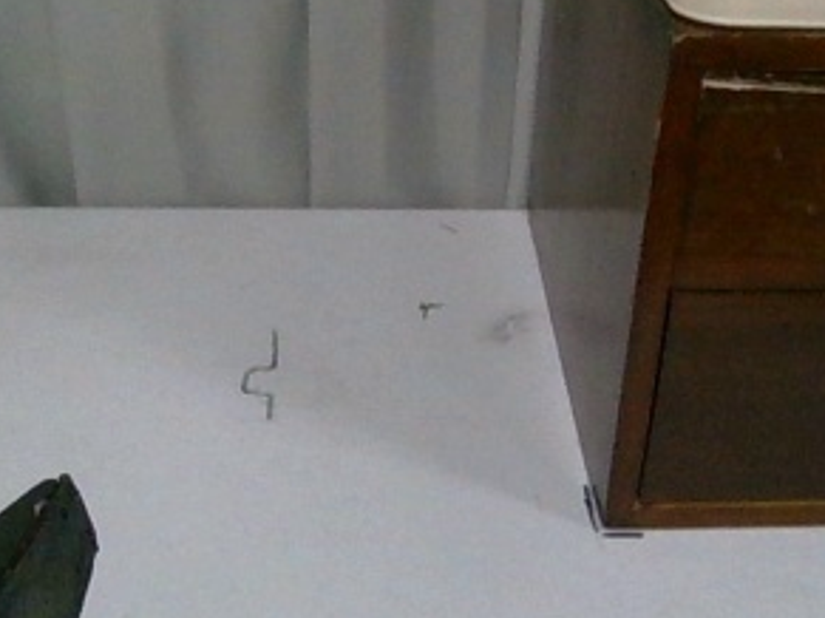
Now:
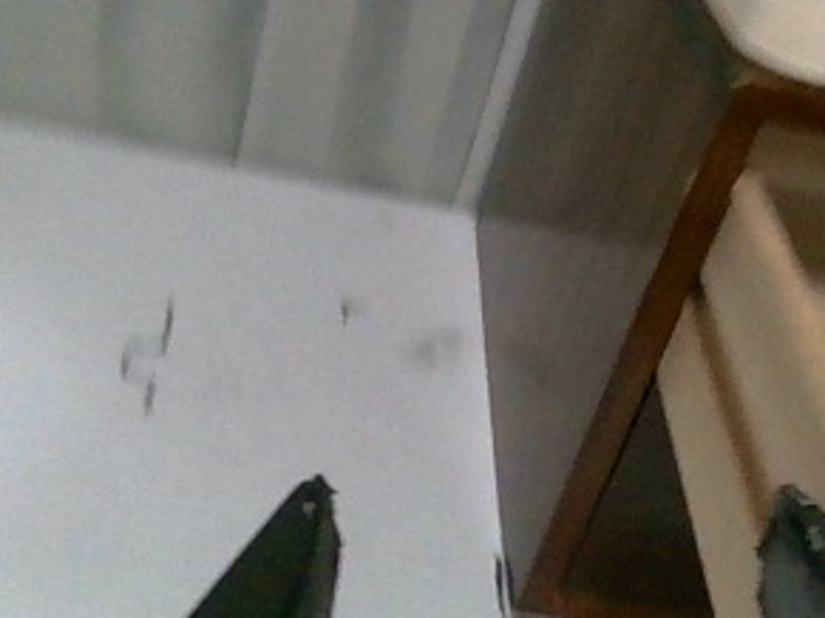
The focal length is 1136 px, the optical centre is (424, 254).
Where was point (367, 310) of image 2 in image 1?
[443, 306]
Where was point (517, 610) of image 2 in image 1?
[607, 526]
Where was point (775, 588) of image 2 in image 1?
on the gripper
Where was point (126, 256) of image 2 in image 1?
[229, 299]
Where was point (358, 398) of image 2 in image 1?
[447, 379]
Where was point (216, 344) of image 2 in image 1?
[319, 356]
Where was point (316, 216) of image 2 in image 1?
[386, 238]
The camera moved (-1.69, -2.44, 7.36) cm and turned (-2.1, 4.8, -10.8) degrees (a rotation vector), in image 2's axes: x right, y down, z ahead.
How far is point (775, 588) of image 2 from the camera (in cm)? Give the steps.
Match in image 1: it moves with the camera, so can't triangulate
Estimated depth ≈ 9.6 cm
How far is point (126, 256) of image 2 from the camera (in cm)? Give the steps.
Match in image 1: (229, 299)
Lens distortion: small
With the camera's turn undone = (229, 299) rotated by (2.1, -4.8, 10.8) degrees = (129, 211)
Shift in y = 211 − 256 = -45 px
Pixels from centre = 211 − 254 = -43 px
Depth = (focal length × move down − pixels from centre × move ahead) ÷ shift = (1136 × (-2.44) − (-43) × 7.36) ÷ (-45) = (-2771.84 − (-316.48)) ÷ (-45) = -2455.36 ÷ (-45) = 54.6 cm
